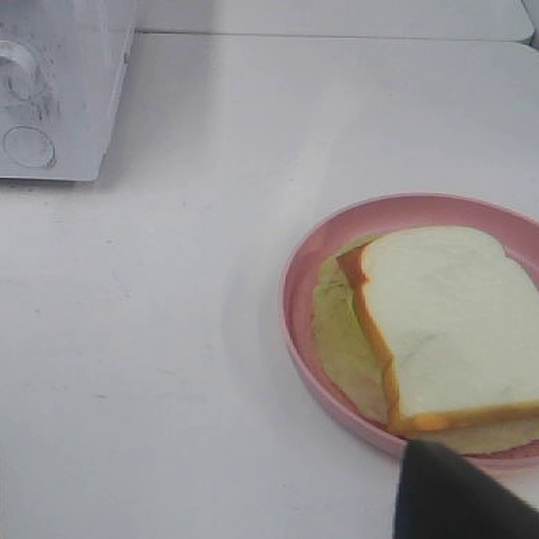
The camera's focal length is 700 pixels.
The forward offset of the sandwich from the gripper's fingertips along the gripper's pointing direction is 246 millimeters.
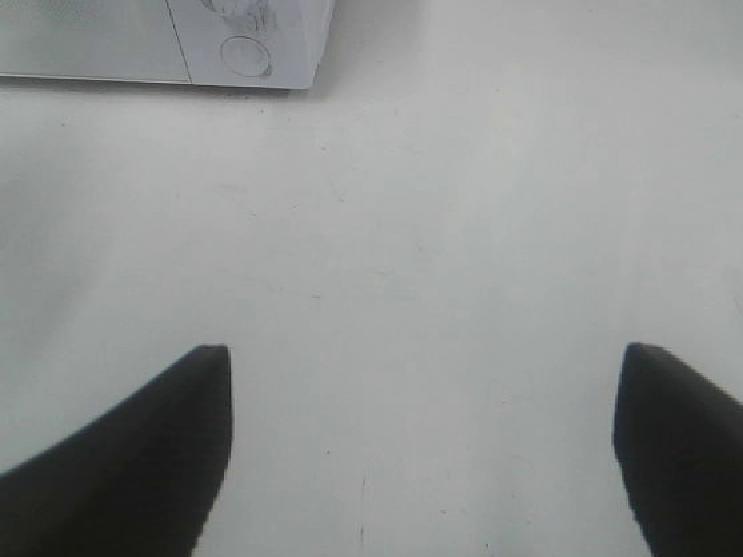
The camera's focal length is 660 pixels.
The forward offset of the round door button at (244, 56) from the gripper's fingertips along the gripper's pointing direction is 403 millimeters.
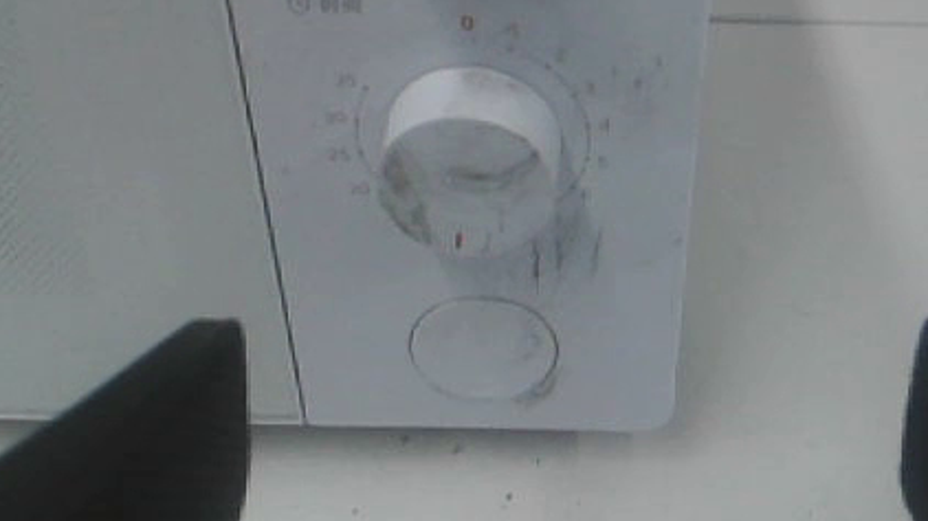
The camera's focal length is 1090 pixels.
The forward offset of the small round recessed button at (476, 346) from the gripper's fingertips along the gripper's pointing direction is 123 millimeters.
